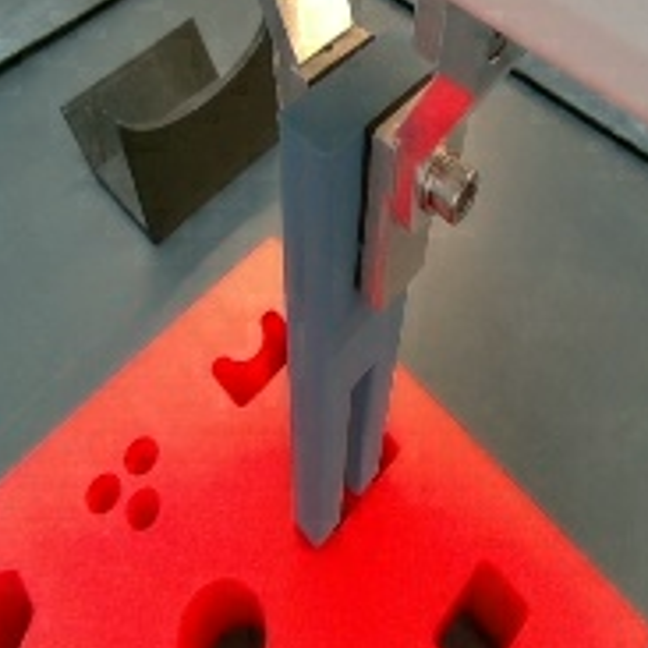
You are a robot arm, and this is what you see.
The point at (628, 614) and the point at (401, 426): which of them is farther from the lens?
the point at (401, 426)

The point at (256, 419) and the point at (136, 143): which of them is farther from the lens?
the point at (136, 143)

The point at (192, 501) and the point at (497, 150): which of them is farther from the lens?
the point at (497, 150)

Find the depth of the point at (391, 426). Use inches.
roughly 10 inches

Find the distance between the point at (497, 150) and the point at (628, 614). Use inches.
roughly 11 inches

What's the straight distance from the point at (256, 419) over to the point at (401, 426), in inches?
roughly 3 inches

